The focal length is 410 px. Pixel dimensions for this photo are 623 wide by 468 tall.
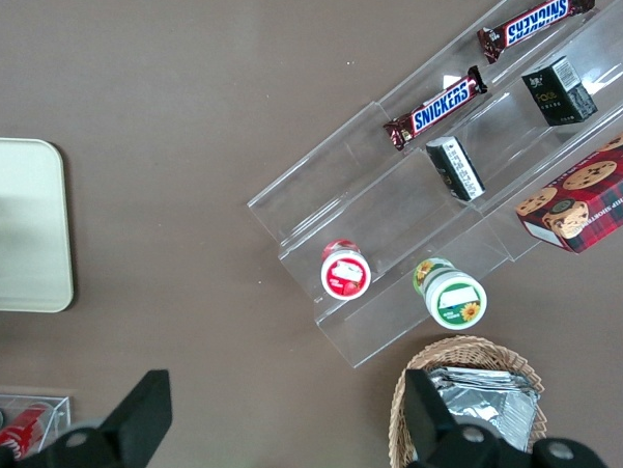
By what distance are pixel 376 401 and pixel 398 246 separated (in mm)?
250

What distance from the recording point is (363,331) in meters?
0.552

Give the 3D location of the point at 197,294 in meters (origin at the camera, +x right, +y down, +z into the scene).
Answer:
(-0.170, 0.090, 0.615)

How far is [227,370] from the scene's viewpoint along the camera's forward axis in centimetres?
63.9

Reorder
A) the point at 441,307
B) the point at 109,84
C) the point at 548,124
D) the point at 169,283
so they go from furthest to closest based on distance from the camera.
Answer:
1. the point at 169,283
2. the point at 109,84
3. the point at 548,124
4. the point at 441,307

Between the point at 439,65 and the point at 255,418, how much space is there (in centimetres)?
58.6

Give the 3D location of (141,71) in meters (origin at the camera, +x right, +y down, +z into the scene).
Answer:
(-0.226, -0.217, 0.551)

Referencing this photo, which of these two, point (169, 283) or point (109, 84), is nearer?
point (109, 84)

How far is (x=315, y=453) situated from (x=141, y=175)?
0.505 m

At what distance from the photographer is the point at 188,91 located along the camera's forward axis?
55.6 cm

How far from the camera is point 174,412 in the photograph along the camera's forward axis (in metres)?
0.680

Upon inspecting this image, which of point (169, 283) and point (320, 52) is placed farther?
point (169, 283)

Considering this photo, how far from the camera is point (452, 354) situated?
1.986 feet

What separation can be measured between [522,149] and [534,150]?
0.014 meters

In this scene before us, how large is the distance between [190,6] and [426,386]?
564 millimetres

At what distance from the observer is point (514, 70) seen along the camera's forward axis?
0.518 m

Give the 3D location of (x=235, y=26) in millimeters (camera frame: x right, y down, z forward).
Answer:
(-98, -270, 538)

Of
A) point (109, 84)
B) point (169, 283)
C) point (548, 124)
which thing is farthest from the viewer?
point (169, 283)

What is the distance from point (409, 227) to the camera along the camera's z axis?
1.956 ft

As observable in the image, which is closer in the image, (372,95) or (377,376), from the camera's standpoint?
(372,95)

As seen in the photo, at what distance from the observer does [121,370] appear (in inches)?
25.38

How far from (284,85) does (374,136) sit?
0.140 metres

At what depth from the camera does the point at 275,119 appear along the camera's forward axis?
0.563 meters
